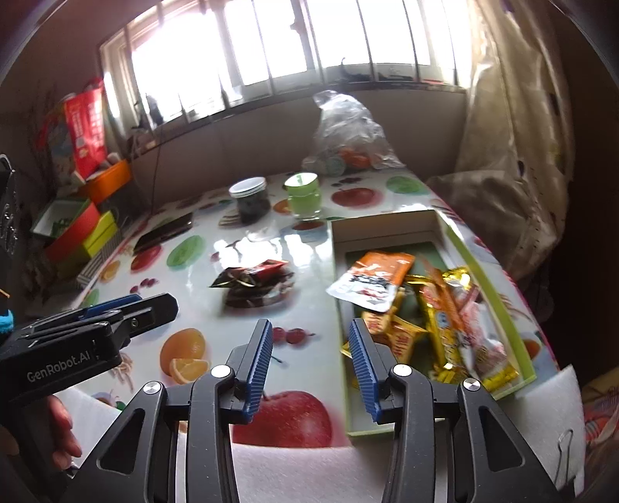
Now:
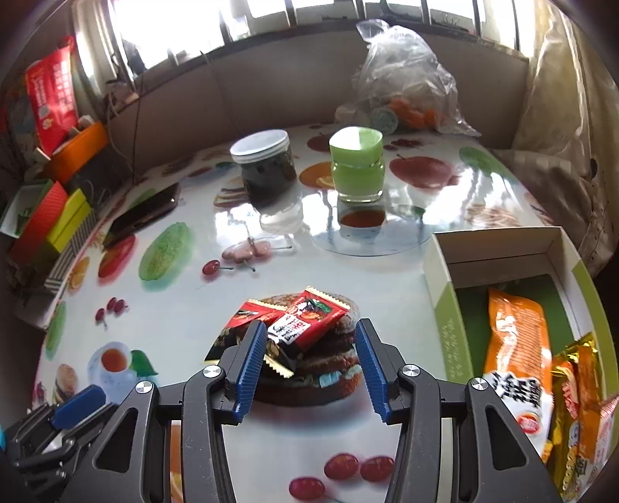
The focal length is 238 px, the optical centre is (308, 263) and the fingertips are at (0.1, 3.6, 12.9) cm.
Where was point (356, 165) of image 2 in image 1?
[301, 195]
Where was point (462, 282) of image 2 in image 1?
[355, 249]
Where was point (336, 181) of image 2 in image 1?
[292, 207]
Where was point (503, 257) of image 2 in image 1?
[393, 234]
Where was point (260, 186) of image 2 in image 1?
[248, 213]
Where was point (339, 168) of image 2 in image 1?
[292, 198]
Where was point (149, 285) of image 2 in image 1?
[174, 268]
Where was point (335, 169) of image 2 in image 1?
[290, 199]
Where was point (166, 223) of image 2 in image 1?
[185, 236]
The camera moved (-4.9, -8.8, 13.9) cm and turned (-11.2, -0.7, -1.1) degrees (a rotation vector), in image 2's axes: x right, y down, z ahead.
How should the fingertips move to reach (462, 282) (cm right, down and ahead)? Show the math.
Match in image 1: (355, 249)
Lens distortion: too large to triangulate
Estimated depth: about 15.0 cm
Right of the camera: about 11.4 cm
Down from the camera: about 1.4 cm
From the fingertips = (right, down, depth) - fingertips = (11.4, 1.4, 15.0) - (0.1, 3.6, 12.9) = (11.3, -2.2, 2.1) cm
Between the fingers? no
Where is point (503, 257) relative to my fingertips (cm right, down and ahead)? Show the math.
Match in image 1: (393, 234)
Lens distortion: too large to triangulate
Estimated depth: about 14.8 cm
Right of the camera: about 16.0 cm
Down from the camera: about -0.5 cm
From the fingertips = (right, down, depth) - fingertips = (16.0, -0.5, 14.8) - (0.1, 3.6, 12.9) = (15.9, -4.1, 1.9) cm
Between the fingers? no
